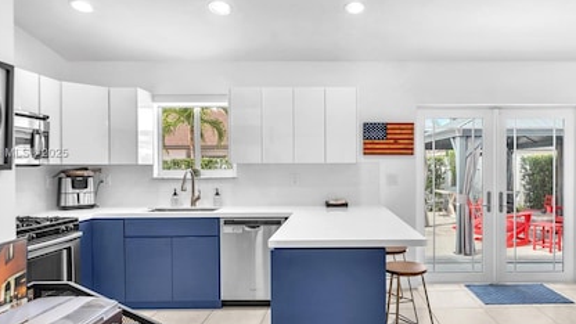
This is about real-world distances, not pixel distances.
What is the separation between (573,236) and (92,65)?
5.67m

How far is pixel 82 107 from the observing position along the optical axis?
420cm

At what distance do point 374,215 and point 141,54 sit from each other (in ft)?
9.55

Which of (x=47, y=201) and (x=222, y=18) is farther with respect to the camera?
(x=47, y=201)

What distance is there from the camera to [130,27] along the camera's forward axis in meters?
3.97

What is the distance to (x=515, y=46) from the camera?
3.96 metres

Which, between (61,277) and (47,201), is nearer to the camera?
(61,277)

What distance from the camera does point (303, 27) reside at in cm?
382

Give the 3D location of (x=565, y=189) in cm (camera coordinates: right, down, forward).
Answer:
(314, 31, 443)

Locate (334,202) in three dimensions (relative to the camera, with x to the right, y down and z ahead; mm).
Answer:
(494, 421, 4313)

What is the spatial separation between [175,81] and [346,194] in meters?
2.24

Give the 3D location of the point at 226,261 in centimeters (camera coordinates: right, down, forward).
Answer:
(-56, 92, 402)

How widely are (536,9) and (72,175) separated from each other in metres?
4.55

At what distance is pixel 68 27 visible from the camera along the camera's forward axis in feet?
13.3

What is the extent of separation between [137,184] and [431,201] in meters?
3.22

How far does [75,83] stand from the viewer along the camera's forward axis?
4.39 meters

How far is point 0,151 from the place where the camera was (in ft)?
5.13

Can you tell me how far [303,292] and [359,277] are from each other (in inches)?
13.3

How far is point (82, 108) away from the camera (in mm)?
4197

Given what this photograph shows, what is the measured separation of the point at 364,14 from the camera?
356 cm

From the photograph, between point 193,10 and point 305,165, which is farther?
point 305,165
